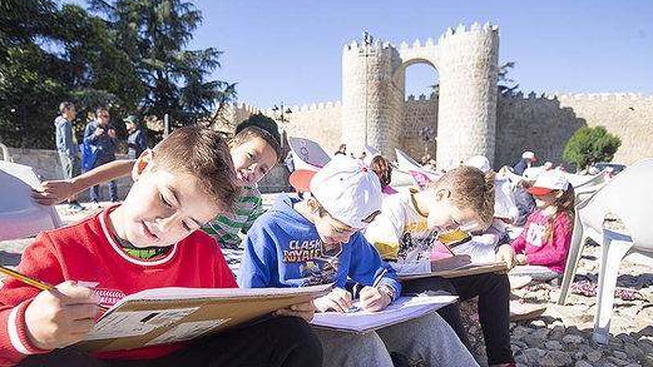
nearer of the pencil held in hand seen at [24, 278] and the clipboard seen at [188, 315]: The pencil held in hand.
